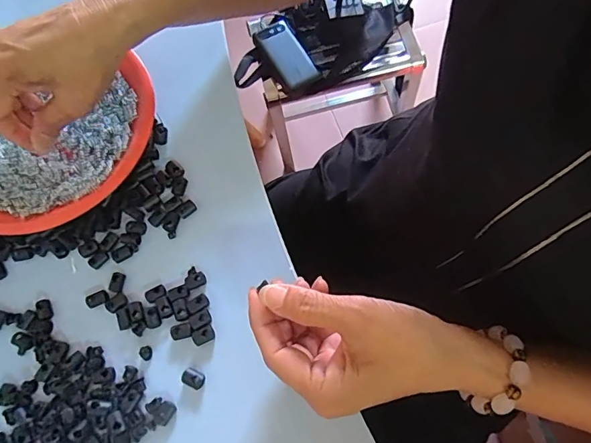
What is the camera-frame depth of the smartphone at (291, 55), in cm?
79.4
